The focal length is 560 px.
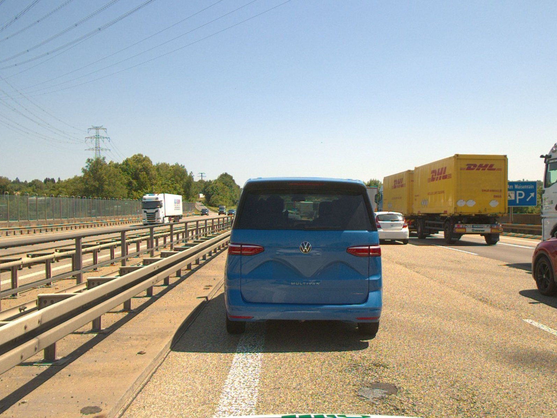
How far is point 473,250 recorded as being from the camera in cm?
2175

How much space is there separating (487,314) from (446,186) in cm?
1972

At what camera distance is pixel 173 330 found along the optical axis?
6.68 metres

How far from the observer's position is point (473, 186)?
85.4 feet

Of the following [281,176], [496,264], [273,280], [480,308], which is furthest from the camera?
[496,264]

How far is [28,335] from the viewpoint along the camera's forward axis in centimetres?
394

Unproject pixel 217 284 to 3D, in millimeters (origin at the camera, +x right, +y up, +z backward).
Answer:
(-1187, -1389, -10928)

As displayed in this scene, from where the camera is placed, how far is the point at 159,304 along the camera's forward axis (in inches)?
337

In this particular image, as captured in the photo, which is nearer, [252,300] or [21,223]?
[252,300]

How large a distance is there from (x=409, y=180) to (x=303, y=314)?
29.9 metres

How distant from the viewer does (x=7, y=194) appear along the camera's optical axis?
163 feet

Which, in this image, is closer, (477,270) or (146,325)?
(146,325)

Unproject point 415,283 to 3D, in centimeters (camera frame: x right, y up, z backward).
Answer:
(291, -150, -1187)

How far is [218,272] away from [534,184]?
3385 cm

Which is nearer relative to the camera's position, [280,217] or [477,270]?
[280,217]

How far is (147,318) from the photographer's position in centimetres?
752

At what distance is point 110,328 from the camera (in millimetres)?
6879

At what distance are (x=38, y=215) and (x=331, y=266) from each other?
182 ft

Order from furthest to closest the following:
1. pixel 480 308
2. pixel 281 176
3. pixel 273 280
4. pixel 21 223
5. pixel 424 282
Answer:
pixel 21 223 → pixel 424 282 → pixel 480 308 → pixel 281 176 → pixel 273 280

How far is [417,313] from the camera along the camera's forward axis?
330 inches

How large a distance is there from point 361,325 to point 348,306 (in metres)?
0.82

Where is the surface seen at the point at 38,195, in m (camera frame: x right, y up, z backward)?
(-23.56, 1.27, -55.94)

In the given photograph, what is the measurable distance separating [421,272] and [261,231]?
8805mm
